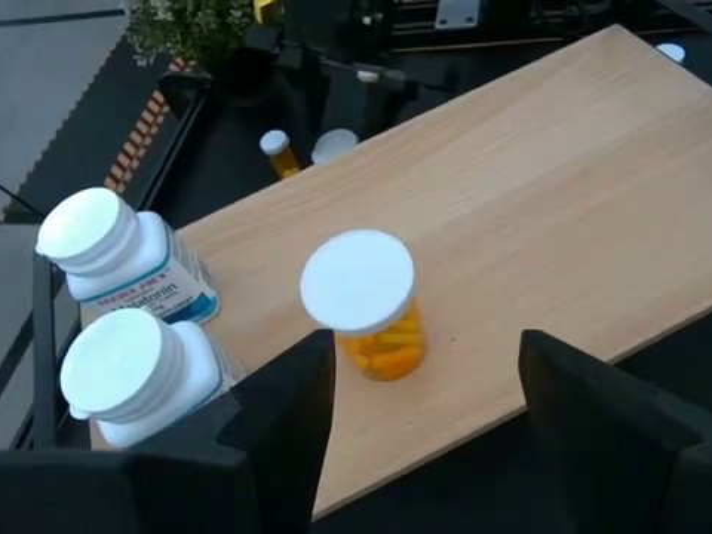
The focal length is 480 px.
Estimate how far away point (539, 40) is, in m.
0.550
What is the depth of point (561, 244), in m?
0.248
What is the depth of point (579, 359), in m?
0.086
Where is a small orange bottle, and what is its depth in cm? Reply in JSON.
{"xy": [276, 143], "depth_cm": 46.4}
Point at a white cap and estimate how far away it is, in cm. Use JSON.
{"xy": [358, 276], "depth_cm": 18.4}
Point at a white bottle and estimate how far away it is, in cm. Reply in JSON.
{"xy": [117, 251], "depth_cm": 21.0}
